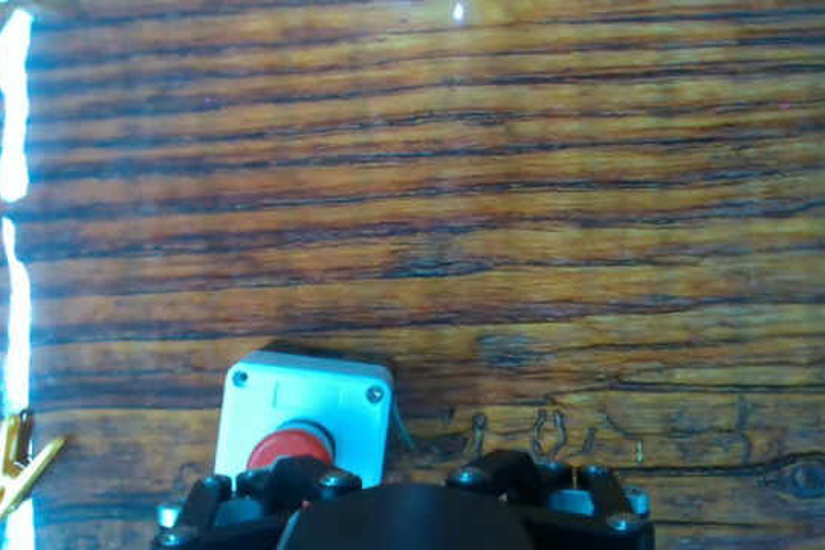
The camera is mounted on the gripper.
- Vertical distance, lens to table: 36.1 centimeters
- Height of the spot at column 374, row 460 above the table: 6.9 centimeters
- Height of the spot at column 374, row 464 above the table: 6.9 centimeters
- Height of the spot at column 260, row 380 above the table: 6.8 centimeters
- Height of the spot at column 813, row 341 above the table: 0.0 centimeters
